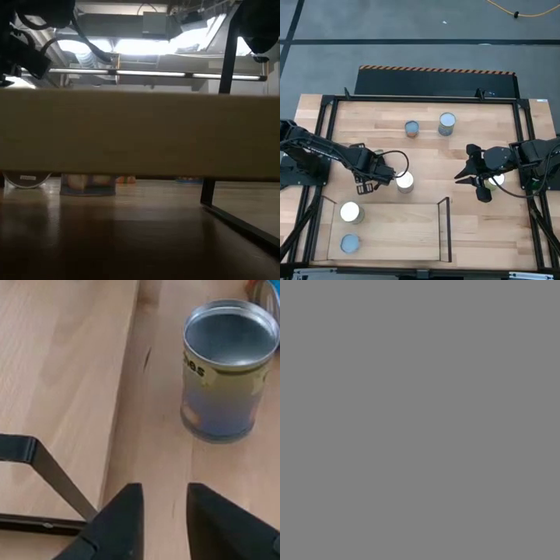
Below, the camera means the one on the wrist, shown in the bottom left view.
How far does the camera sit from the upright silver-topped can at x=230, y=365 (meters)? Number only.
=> 0.268
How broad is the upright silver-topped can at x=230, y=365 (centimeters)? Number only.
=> 5.9
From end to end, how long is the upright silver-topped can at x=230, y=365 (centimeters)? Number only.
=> 11.3
